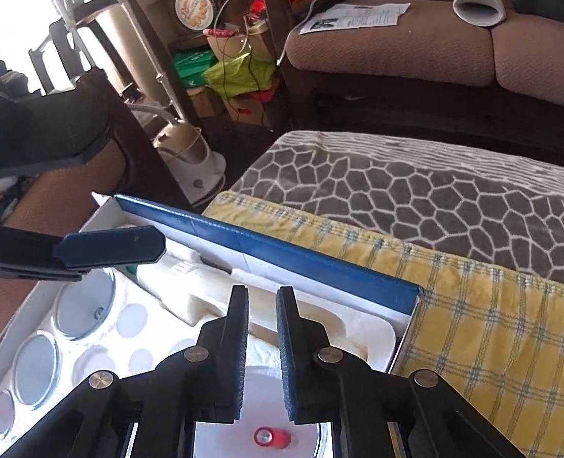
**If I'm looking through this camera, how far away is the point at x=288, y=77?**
Close to 95.2 cm.

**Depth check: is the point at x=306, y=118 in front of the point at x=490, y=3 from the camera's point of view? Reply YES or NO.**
NO

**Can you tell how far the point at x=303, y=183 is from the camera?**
The point at x=303, y=183 sits about 36.1 cm away.

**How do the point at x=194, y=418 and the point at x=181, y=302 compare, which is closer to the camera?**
The point at x=194, y=418, I think.

